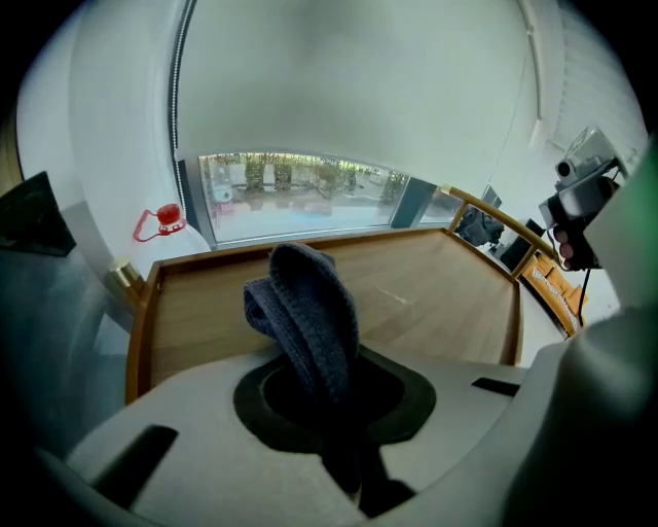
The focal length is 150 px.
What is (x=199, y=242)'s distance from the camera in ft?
0.67

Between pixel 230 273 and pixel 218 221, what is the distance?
1.607 feet

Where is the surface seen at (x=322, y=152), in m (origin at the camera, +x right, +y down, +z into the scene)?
(-0.014, -0.244, 0.312)

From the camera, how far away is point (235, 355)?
97 mm

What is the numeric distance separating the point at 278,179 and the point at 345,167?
0.29 m

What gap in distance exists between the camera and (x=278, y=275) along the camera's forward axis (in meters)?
0.10

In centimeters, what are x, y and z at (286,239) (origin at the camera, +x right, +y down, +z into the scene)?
(-17.2, -8.6, 61.5)

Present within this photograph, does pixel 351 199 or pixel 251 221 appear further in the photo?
pixel 351 199

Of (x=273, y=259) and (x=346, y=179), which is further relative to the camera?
(x=346, y=179)

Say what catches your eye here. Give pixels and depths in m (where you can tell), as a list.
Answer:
- cloth [308, 309]: 0.088 m
- low window [297, 189]

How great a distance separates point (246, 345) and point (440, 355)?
185mm

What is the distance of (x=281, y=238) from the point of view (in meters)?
0.61

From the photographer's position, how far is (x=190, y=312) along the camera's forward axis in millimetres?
109

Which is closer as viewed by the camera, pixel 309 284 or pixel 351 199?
pixel 309 284

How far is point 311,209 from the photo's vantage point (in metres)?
0.67

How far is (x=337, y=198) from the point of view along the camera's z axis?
0.69m

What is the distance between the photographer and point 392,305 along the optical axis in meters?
0.17

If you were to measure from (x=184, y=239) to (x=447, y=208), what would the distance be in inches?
67.22
